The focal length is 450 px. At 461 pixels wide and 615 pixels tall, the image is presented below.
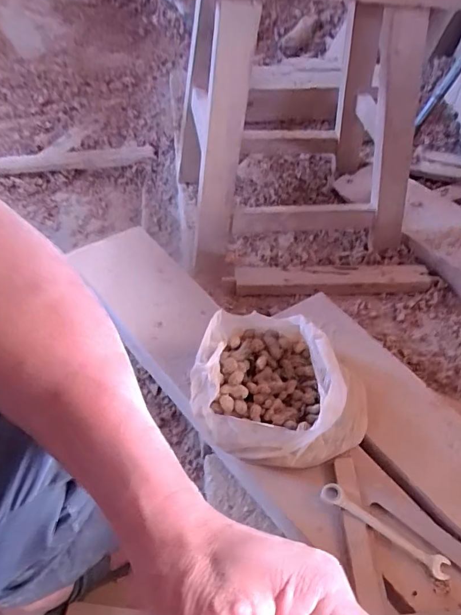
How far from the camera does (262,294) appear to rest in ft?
3.098

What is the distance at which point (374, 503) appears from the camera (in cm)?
53.3

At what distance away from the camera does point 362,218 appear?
992mm

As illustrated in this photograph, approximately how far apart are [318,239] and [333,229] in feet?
0.196

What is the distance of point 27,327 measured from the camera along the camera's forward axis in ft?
0.852

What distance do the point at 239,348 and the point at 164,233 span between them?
0.615 meters

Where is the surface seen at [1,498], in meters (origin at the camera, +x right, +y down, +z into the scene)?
(-0.172, 0.148, 0.334)

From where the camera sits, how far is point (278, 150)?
4.172 feet

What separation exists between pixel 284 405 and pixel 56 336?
1.461 ft

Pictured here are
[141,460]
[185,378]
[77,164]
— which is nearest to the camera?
[141,460]

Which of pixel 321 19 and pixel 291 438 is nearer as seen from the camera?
pixel 291 438

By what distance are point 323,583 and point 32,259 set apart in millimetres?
235

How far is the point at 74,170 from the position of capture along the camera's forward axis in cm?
141.7

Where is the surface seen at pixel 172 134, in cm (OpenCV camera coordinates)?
(-14.7, -45.1, 148.4)

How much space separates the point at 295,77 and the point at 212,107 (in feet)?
2.305

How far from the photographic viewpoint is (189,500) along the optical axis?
0.686ft

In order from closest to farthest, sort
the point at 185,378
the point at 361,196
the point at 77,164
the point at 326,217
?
the point at 185,378
the point at 326,217
the point at 361,196
the point at 77,164

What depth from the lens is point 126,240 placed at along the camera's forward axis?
93.5 centimetres

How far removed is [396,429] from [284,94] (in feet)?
3.840

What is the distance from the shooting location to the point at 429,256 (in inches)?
38.37

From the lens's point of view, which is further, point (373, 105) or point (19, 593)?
point (373, 105)

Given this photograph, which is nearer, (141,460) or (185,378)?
(141,460)

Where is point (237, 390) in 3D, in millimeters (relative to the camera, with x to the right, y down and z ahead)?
(13, 122, 618)
